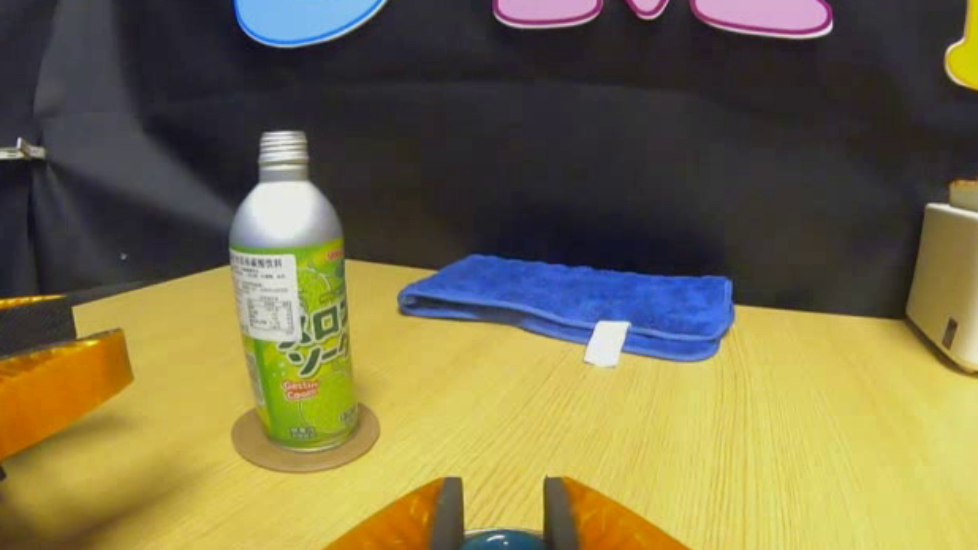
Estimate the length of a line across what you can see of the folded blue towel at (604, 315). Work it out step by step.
Physical span ~ 38.3 cm
Edges: (399, 296), (730, 327)
Span in pixels = sqrt((730 - 399)**2 + (327 - 296)**2) = 332 px
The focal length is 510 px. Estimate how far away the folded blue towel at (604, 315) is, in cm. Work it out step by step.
Distance from the camera = focal length * physical span / span in pixels = 510 * 38.3 / 332 = 58.8 cm
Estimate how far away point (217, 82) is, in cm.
71.8
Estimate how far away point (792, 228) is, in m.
0.558
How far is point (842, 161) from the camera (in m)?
0.496
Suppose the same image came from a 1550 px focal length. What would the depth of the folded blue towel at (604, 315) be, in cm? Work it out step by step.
Distance from the camera = focal length * physical span / span in pixels = 1550 * 38.3 / 332 = 178.8 cm
